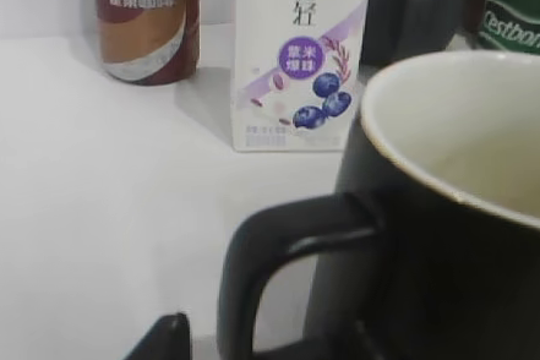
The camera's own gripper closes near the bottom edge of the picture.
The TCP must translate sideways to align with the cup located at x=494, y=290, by 4.1 centimeters right.
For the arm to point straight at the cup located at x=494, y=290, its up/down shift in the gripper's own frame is 1.8 centimeters up.
